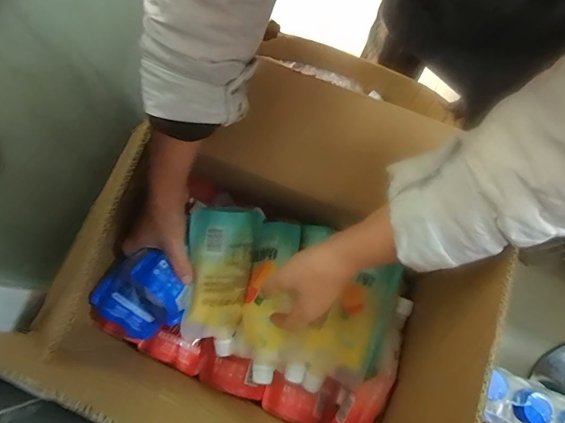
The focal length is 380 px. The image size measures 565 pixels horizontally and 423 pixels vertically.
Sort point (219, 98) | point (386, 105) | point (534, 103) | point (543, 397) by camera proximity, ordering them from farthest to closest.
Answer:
point (543, 397) > point (386, 105) > point (219, 98) > point (534, 103)

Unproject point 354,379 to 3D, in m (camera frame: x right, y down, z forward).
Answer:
(0.089, 0.207, 0.471)

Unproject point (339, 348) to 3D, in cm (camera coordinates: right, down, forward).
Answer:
(7.1, 17.2, 47.9)

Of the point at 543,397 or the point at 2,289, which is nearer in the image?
the point at 2,289

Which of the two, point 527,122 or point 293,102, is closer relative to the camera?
point 527,122

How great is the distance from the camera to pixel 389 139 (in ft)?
1.302

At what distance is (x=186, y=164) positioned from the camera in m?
0.405

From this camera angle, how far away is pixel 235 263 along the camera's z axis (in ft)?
1.573

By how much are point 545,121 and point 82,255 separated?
1.419 feet

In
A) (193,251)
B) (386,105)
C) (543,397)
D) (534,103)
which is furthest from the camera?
(543,397)

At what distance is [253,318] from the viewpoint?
0.484 m

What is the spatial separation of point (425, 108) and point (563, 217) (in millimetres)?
487

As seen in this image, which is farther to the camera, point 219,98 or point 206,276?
point 206,276

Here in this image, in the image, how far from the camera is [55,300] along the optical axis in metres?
0.400

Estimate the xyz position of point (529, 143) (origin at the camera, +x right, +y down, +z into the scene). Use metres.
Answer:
(0.154, -0.042, 0.240)

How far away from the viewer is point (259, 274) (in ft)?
1.589

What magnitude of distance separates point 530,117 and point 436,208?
0.270 feet

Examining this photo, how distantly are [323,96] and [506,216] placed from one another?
225mm

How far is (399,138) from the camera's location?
1.286 feet

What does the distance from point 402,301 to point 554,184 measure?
0.298 meters

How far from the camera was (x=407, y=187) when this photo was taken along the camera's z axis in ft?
0.963

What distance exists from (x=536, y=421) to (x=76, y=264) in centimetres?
59.9

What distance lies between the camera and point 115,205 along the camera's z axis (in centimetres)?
32.6
